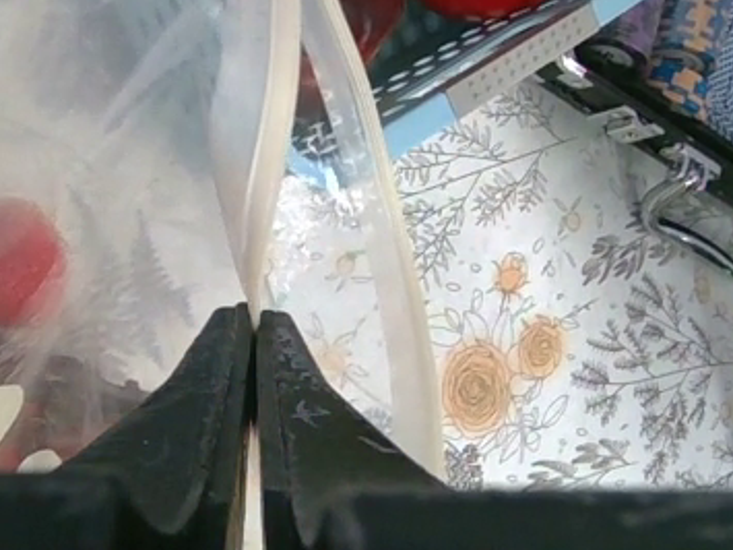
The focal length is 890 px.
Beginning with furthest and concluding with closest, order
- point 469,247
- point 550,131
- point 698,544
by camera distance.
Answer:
1. point 550,131
2. point 469,247
3. point 698,544

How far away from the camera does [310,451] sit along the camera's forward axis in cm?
8.8

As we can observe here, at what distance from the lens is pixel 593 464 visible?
1.486 feet

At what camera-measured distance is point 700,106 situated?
16.91 inches

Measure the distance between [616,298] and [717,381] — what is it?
0.290 feet

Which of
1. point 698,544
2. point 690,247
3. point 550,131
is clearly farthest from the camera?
point 690,247

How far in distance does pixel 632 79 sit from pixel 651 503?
0.40m

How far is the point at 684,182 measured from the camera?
1.469 feet

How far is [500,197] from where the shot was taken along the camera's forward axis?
421 millimetres

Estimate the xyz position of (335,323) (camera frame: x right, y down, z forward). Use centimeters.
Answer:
(-1.4, 2.0, 37.1)

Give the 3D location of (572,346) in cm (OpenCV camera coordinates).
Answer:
(9.8, 3.3, 44.6)

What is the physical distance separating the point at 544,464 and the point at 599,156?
15.3cm

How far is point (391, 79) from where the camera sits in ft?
1.15

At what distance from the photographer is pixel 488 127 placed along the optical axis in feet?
1.37

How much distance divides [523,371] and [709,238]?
14.4cm

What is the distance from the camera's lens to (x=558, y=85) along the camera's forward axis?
405 millimetres

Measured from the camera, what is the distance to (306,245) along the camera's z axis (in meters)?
0.36

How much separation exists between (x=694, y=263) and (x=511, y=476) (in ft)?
0.54

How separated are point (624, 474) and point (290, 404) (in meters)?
0.40

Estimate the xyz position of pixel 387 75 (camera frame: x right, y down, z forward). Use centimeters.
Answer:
(0.7, -8.1, 35.8)

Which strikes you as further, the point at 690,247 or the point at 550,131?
the point at 690,247

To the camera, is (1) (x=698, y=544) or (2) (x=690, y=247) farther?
(2) (x=690, y=247)

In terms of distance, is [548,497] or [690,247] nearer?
[548,497]
